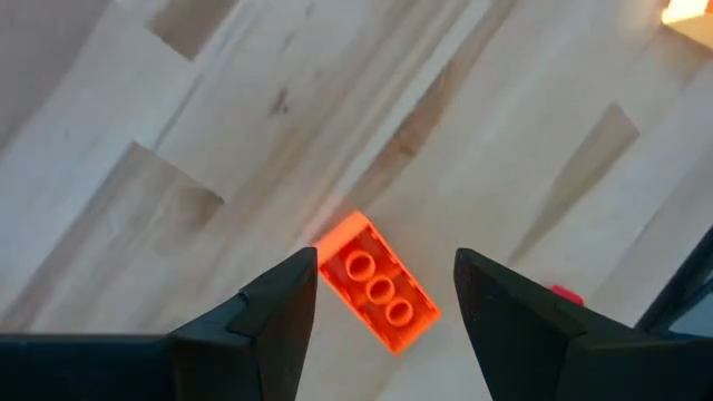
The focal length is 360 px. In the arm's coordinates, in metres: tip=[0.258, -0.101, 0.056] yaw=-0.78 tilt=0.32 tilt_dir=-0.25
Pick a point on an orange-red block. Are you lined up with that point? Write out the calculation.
Orange-red block: at (364, 273)
Going straight down, the gripper lands at: (346, 223)
Offset right in the image ≈ 0.007 m
Offset up in the image ≈ -0.023 m
Image right, in the arm's axes = (cos(yaw), sin(yaw)) = (cos(-0.78), sin(-0.78)) = (0.711, -0.703)
Image up, in the arm's axes = (-sin(yaw), cos(yaw)) = (0.703, 0.711)
Move = offset right * image right + offset up * image up = 0.007 * (0.711, -0.703) + (-0.023) * (0.703, 0.711) = (-0.011, -0.021) m
Target = tip + move = (0.258, -0.101) + (-0.011, -0.021) = (0.247, -0.122) m
Distance to move = sqrt((-0.011)^2 + (-0.021)^2) = 0.024 m
Lined up (within 0.02 m)? 0.024 >= 0.02, so no
